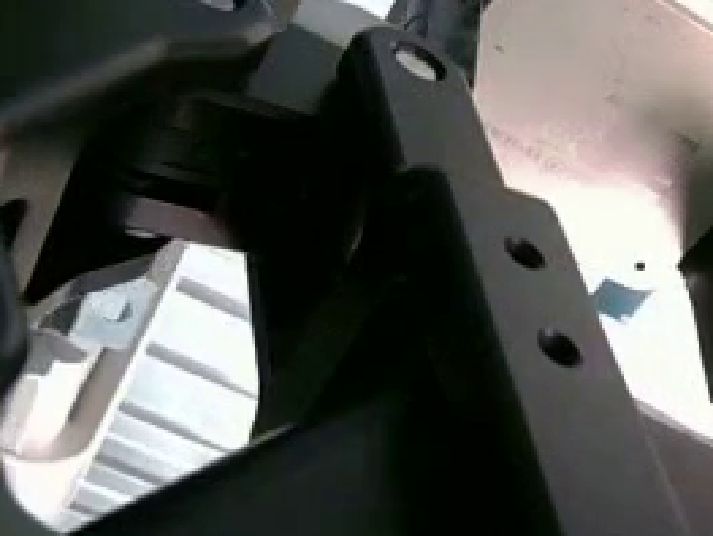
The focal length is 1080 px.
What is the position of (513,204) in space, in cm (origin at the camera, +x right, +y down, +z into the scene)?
(1.4, -0.6, 9.5)

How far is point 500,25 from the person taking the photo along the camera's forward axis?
142 mm

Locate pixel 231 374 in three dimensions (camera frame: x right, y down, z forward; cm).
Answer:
(-5.0, 4.5, 45.9)

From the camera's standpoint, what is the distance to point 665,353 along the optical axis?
41.6 centimetres

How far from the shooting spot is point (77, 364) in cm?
26.7

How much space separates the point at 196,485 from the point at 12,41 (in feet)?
0.139

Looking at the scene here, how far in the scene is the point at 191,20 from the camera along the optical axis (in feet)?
0.352

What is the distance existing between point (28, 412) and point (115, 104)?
18.5 cm

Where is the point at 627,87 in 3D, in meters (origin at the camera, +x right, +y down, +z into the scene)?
(0.037, -0.025, 0.145)

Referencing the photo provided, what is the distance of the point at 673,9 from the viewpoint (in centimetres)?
14.0

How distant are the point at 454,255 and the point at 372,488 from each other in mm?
21

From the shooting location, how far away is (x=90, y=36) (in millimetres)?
98

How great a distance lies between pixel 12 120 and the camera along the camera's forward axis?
0.284ft

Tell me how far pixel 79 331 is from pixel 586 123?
0.158 metres

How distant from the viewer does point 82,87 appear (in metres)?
0.094

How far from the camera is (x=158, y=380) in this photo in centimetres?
46.7
